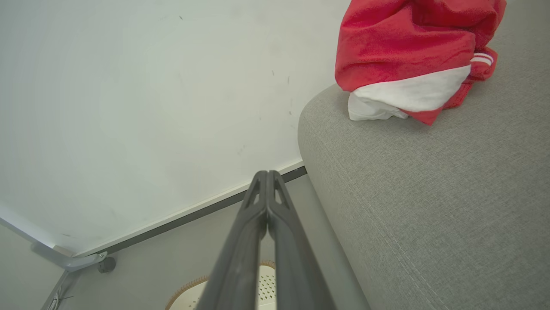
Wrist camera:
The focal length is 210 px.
Range to the clothing seen at (412,56)? Use a full sentence.
Answer:
The z-distance from the camera to the clothing seen at (412,56) is 21.7 cm.
Tell me the distance between the camera and the seat seen at (429,207). Use a full sentence.
Answer:
From the viewpoint of this photo, the seat seen at (429,207) is 19.3 cm away.
Would the spot at (486,103) be more than 10 cm from the camera in this shot?
Answer:
yes
what is distance of the spot at (121,259) to the camera
Use a full sentence.
Answer:
Seen from the camera, the spot at (121,259) lies at a depth of 84.1 cm.
Judging by depth only, is the spot at (186,160) nearer to the viewer than the spot at (140,40)?
Answer:
no
How far do you reckon the clothing seen at (412,56) is from the seat seen at (429,207)? Use a full sentence.
Answer:
The seat seen at (429,207) lies at a distance from the clothing seen at (412,56) of about 15.7 cm.
For the log: distance between the spot at (186,160) and the spot at (140,40)? Use a full sentence.
Answer:
As the crow flies, the spot at (186,160) to the spot at (140,40) is 34.3 cm.
Compute the depth of the spot at (88,172) in camera coordinates. Use a full sentence.
Answer:
The photo places the spot at (88,172) at a depth of 66.8 cm.
